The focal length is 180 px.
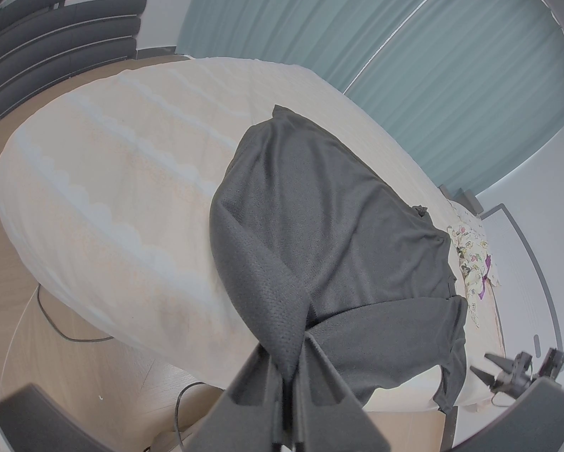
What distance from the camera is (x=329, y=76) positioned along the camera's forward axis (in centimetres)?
122.2

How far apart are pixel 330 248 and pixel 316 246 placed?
1.9 centimetres

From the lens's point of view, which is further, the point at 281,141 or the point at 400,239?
the point at 400,239

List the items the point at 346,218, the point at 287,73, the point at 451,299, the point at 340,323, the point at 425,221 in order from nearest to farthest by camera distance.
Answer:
the point at 340,323 → the point at 346,218 → the point at 451,299 → the point at 425,221 → the point at 287,73

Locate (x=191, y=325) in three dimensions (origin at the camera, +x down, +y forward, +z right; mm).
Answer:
(63, 101, -58)

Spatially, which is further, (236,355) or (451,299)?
(451,299)

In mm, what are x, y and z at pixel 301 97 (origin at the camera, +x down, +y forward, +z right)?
(-366, 468, 53)

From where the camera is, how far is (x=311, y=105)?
46.4cm

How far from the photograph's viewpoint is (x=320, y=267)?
0.17 m

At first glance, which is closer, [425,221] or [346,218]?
[346,218]

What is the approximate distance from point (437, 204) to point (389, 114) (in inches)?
37.39

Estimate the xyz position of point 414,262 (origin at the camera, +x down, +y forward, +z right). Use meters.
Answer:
(0.062, 0.276, 0.234)

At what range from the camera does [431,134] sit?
1239 mm

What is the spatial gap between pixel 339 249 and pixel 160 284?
170 millimetres

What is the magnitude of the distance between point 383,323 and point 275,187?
189 millimetres

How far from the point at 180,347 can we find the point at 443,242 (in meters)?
0.58

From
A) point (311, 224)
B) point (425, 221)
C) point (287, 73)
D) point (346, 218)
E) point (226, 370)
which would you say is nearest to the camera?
point (226, 370)

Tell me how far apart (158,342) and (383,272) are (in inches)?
9.79

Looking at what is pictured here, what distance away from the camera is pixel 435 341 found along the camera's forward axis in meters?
0.20

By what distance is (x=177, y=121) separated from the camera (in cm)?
18.0

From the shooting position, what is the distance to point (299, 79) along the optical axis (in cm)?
63.1

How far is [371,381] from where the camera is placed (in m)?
0.13

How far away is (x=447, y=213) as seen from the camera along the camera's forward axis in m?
0.89
